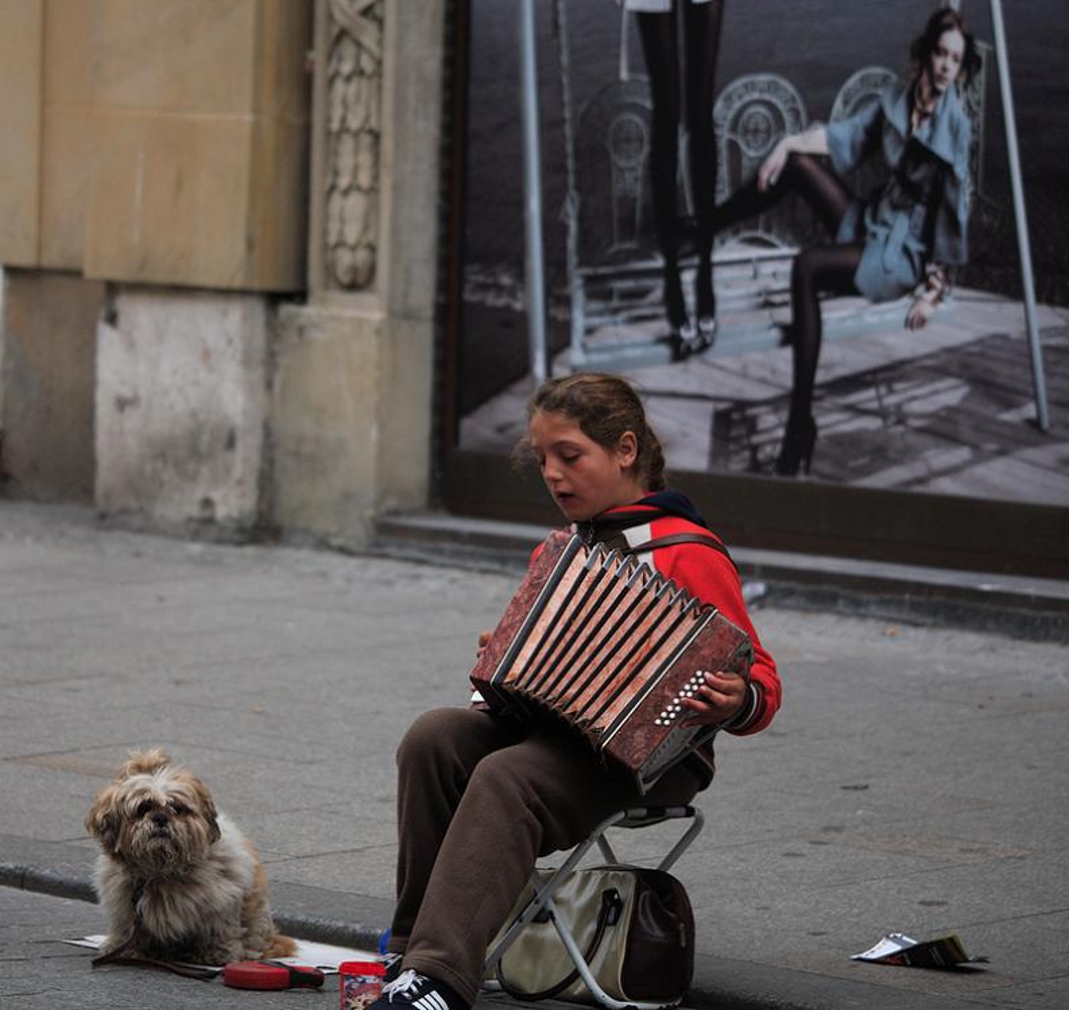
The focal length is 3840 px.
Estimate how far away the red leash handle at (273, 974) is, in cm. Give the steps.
Edge pixels: (221, 976), (325, 976)
Actual span ~ 23.8 cm
Apparent span = 325 - 221 = 104 px
Depth = focal length * actual span / apparent span = 3840 * 23.8 / 104 = 878.8 cm
